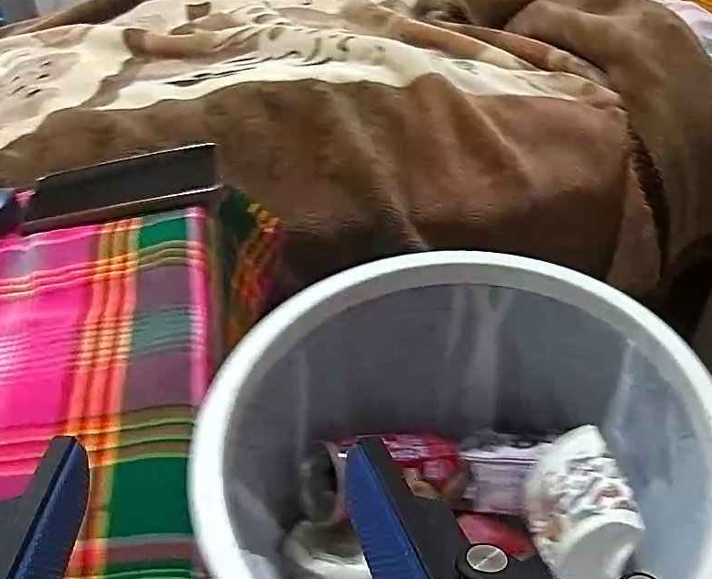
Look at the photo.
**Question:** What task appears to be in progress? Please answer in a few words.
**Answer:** Placing trash into a bin

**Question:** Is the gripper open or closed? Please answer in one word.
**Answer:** Open

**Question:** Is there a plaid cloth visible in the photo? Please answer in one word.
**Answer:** Yes

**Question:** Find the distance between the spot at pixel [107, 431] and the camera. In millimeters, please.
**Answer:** Estimated at 226 mm.

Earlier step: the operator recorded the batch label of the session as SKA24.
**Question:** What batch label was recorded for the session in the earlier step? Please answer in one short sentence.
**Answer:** The recorded batch label was SKA24.

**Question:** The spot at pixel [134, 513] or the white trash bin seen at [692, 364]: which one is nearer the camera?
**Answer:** It looks like the spot at pixel [134, 513] is nearer.

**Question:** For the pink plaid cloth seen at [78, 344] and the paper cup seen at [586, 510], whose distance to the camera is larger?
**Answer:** The pink plaid cloth is further.

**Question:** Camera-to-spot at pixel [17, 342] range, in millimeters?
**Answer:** Close to 271 mm.

